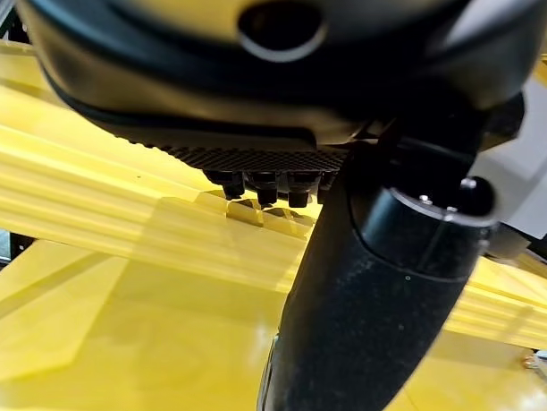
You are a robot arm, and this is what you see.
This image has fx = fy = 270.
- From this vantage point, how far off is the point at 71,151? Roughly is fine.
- Approximately 5 in.
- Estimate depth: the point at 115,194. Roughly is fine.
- I'd say 5 in.
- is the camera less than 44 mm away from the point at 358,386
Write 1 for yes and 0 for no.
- 0
